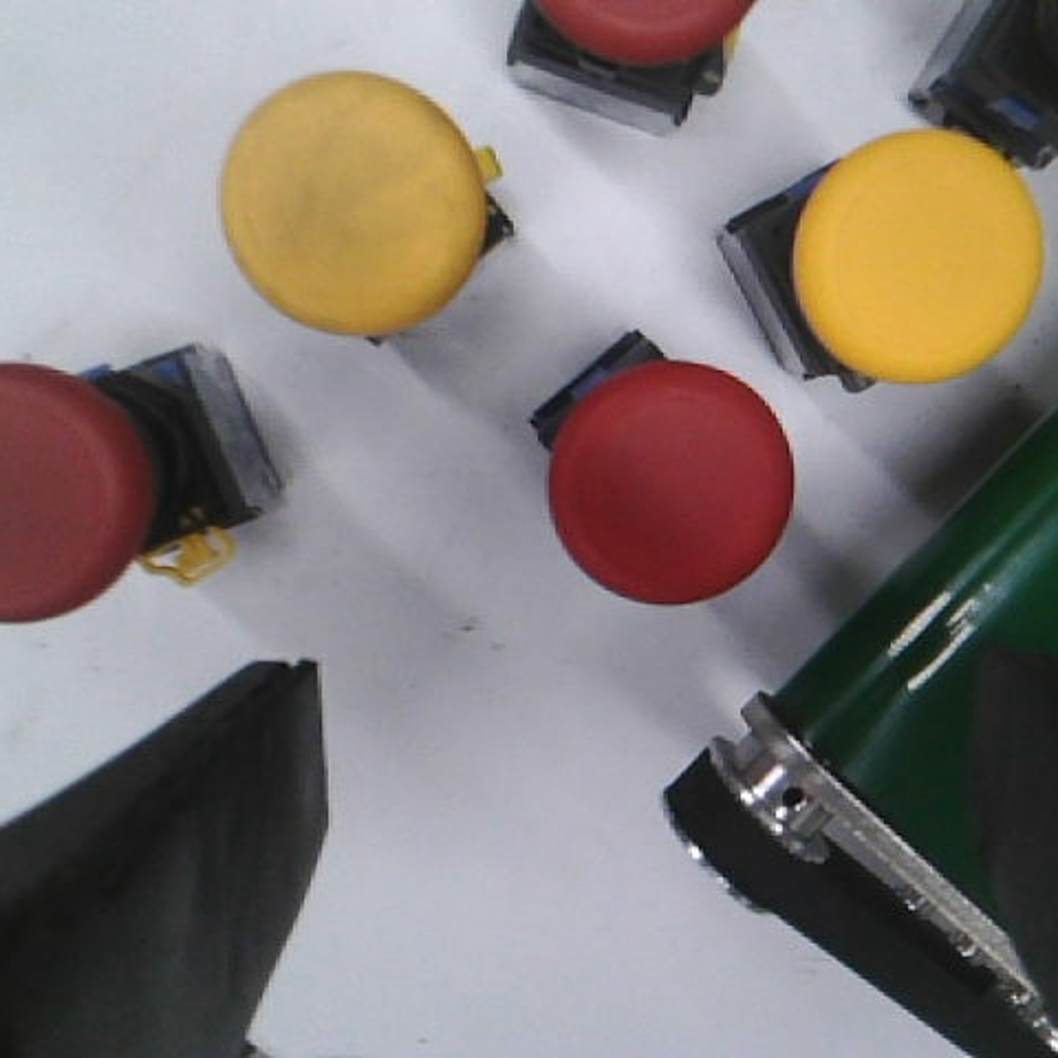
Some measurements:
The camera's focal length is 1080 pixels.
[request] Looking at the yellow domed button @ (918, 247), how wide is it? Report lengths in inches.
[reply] 1.5 inches
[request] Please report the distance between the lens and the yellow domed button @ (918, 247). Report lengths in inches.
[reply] 6.4 inches
